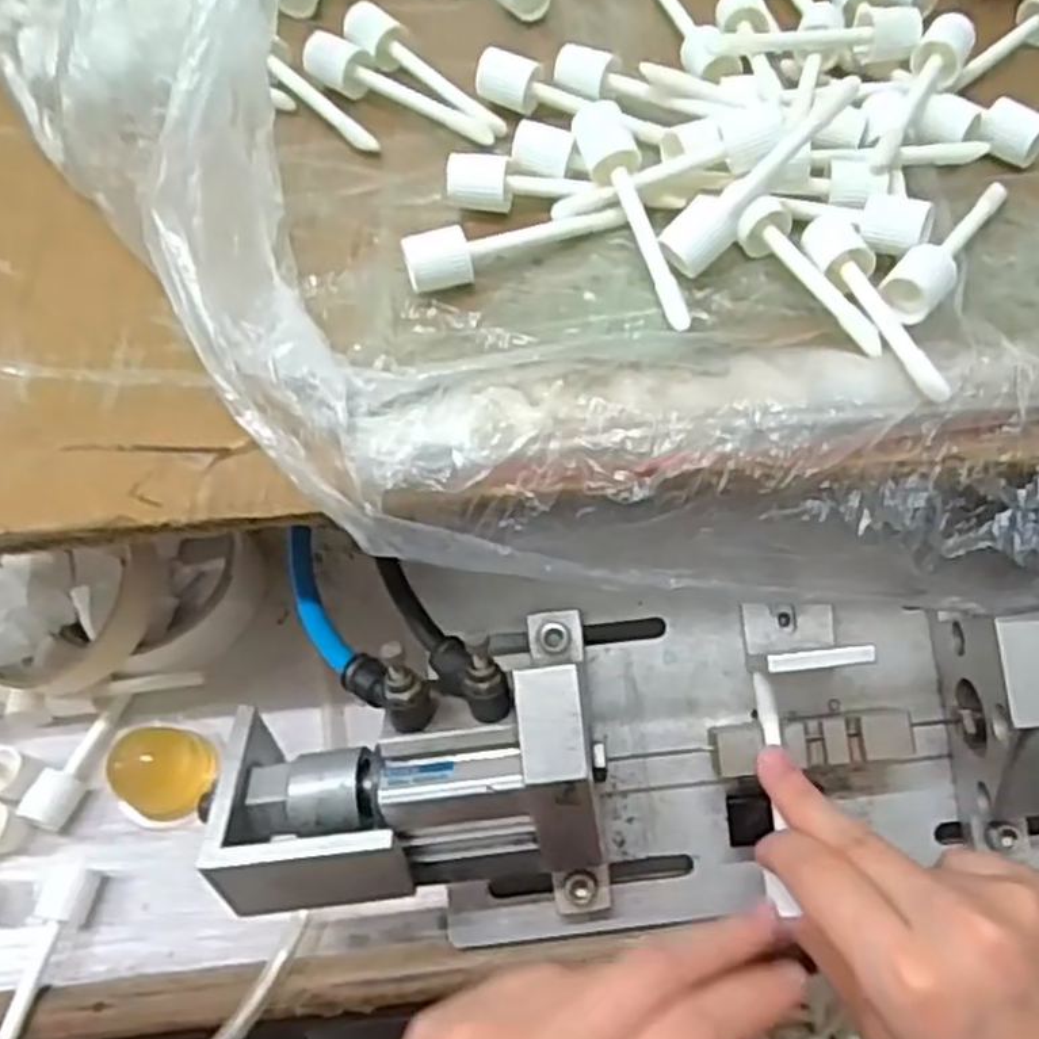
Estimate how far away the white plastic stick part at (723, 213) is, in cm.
30.9
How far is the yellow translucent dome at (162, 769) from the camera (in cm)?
37.6
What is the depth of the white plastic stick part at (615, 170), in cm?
31.2
